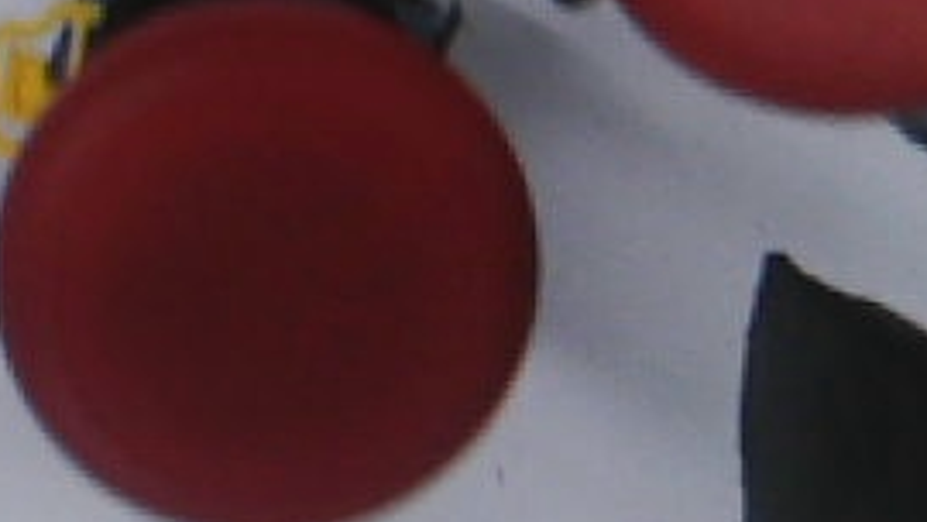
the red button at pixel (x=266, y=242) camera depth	11.4 cm
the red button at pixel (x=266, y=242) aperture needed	3.7 cm
